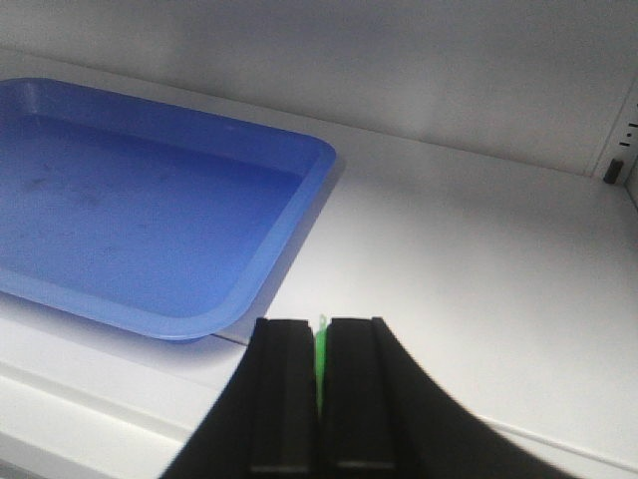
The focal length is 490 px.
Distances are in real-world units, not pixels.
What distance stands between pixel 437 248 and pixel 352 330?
0.895ft

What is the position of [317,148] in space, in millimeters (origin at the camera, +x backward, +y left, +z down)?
(-422, 0, -64)

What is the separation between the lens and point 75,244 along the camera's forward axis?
0.316 meters

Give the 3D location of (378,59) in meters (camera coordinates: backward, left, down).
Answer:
(-0.528, -0.064, -0.175)

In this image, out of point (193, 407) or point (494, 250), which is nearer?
point (193, 407)

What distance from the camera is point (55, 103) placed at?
47.6 centimetres

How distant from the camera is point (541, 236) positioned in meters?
0.402

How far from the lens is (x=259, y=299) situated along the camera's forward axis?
0.297 m

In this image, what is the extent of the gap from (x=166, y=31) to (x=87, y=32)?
0.374 ft

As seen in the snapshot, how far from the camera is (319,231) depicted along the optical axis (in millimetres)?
369

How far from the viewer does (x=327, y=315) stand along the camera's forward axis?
11.48 inches

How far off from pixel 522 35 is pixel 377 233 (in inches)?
10.28

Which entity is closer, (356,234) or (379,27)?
(356,234)

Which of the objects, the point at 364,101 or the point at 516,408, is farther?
the point at 364,101

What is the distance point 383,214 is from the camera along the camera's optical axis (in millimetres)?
402

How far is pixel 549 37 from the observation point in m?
0.470

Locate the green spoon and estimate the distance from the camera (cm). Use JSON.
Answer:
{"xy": [319, 357], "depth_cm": 10.1}

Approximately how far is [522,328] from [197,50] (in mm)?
474
